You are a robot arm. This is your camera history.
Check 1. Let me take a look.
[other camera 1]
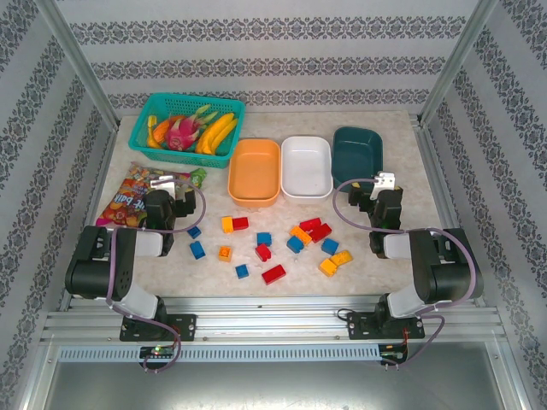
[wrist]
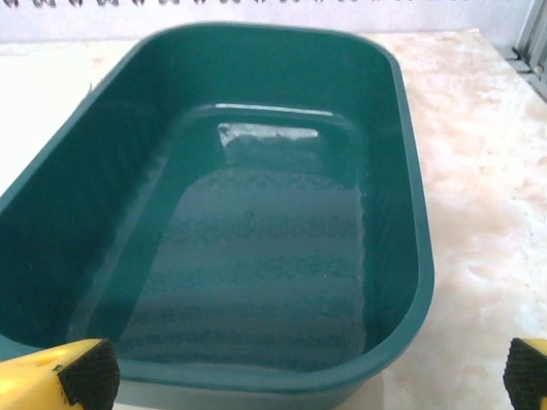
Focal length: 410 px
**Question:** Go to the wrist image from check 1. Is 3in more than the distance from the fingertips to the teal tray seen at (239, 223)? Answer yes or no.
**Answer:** no

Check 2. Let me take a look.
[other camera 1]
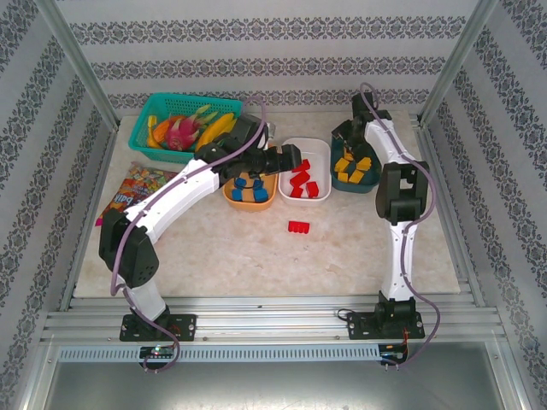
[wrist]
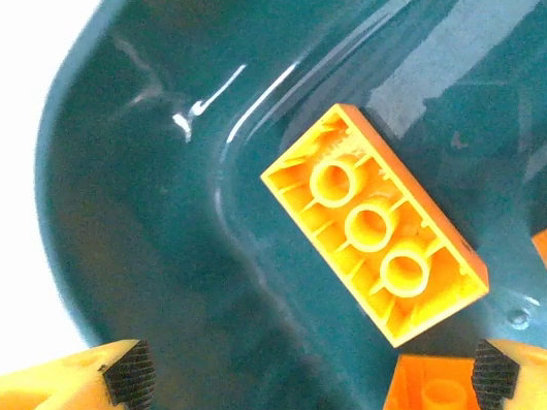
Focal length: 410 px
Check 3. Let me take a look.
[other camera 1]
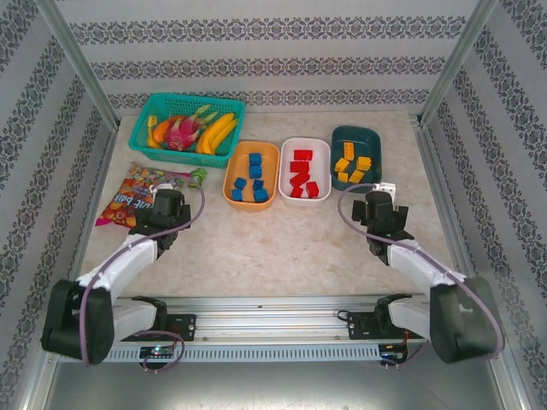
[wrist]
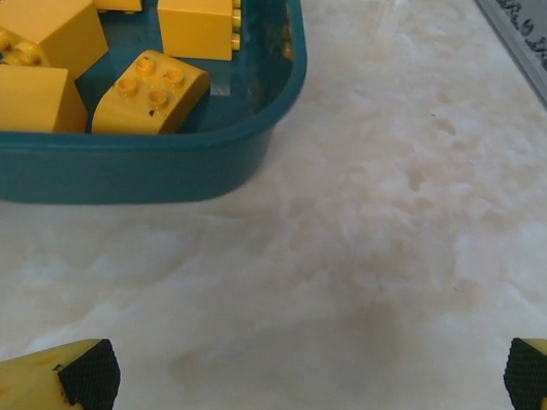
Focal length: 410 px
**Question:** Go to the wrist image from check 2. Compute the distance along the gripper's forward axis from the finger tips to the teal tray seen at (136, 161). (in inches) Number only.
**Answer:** 1.5

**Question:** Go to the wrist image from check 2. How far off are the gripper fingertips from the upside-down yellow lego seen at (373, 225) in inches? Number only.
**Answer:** 1.7

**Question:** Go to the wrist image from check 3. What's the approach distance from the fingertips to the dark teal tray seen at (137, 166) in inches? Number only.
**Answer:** 2.6

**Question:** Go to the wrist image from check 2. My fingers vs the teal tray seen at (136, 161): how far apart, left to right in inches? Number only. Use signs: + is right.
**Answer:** -1.9

